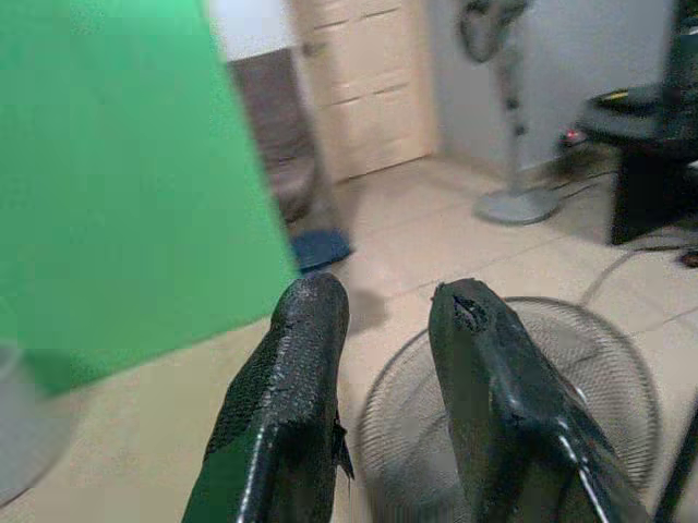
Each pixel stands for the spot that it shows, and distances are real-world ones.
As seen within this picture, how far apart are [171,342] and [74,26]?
0.851 ft

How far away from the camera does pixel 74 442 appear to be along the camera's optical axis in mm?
346

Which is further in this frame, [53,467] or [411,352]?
[411,352]

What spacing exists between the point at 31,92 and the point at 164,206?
0.114m

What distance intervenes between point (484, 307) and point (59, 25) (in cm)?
34.9

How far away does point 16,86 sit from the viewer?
11.82 inches

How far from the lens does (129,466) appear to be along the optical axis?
1.028 feet

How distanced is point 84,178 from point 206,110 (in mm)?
105

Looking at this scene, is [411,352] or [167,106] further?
[411,352]

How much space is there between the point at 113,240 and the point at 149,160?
73 millimetres

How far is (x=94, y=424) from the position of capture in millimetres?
359

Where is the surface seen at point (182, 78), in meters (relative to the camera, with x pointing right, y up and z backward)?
(-0.125, 0.134, -0.326)

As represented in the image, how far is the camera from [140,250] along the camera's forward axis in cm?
36.7

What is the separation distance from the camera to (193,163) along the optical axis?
352 mm

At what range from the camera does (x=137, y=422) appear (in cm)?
35.0

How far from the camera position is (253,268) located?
401 mm

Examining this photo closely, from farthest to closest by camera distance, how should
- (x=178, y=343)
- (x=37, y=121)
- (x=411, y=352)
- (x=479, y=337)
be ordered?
1. (x=411, y=352)
2. (x=178, y=343)
3. (x=37, y=121)
4. (x=479, y=337)

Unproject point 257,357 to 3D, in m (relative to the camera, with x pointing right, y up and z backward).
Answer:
(-0.014, -0.015, -0.068)

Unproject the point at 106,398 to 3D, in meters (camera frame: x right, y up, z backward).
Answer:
(-0.214, -0.120, -0.383)

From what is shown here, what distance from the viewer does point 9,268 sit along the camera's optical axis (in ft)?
1.129

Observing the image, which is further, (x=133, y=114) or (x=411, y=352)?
(x=411, y=352)

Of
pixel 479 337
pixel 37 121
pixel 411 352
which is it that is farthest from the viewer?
pixel 411 352

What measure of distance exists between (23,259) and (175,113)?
0.543 feet
